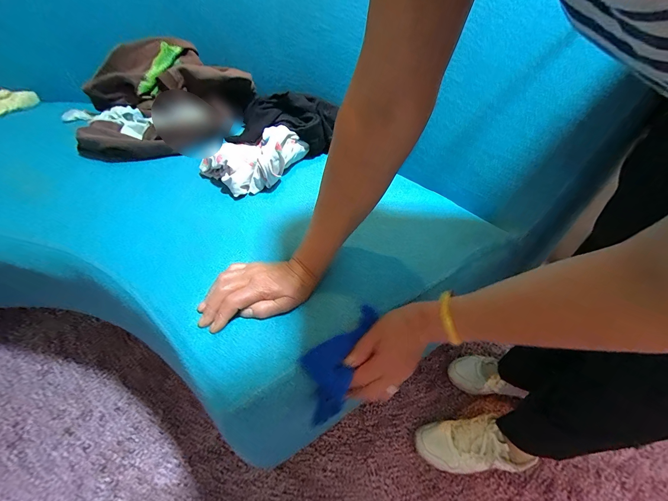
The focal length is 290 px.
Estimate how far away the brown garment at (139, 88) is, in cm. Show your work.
Edges: (84, 92), (253, 79)
Actual span ≈ 37.3 cm
Span in the image = √((253 - 84)² + (92 - 79)²) = 169 px
Distance from the camera = focal length × actual span / span in the image = 290 × 37.3 / 169 = 64.0 cm
